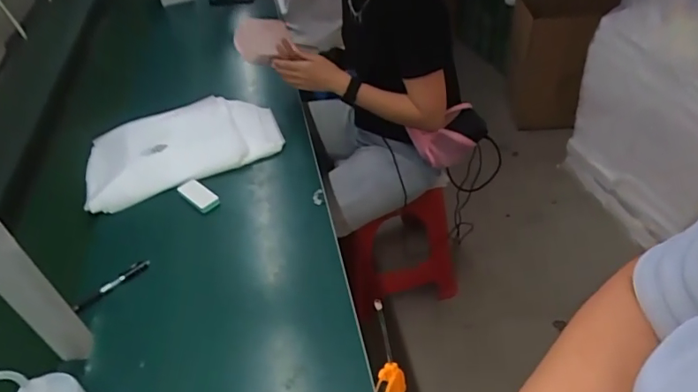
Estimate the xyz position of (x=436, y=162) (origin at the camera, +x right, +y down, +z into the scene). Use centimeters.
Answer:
(21.9, -8.5, 125.0)

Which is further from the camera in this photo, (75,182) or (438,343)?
(438,343)

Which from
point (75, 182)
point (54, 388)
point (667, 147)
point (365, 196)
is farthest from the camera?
point (667, 147)

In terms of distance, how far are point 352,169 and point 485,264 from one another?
0.704m

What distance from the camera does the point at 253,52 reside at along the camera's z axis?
3.762 feet

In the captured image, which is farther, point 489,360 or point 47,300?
point 489,360

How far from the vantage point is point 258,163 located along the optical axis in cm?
106.4

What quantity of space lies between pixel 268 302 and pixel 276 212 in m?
0.194

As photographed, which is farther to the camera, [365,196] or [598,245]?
[598,245]

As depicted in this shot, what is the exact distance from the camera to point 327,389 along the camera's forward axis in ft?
2.247

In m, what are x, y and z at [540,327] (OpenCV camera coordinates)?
(0.633, 0.437, 1.661)

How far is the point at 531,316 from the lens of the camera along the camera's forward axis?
166.3 cm

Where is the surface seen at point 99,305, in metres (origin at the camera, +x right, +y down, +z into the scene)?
(-0.403, 0.176, 0.810)

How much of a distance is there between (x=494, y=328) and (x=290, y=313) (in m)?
1.032

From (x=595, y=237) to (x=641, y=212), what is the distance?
0.185m

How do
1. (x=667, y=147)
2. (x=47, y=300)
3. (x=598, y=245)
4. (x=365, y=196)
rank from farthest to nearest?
(x=598, y=245) > (x=667, y=147) > (x=365, y=196) > (x=47, y=300)

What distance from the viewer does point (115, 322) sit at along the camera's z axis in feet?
2.631

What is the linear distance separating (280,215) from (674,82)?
3.987 ft

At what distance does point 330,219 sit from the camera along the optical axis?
0.936m

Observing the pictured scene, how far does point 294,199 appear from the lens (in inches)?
38.37

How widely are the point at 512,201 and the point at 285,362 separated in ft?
4.150

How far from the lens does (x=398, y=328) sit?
155.9 centimetres

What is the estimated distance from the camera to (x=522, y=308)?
1663 mm
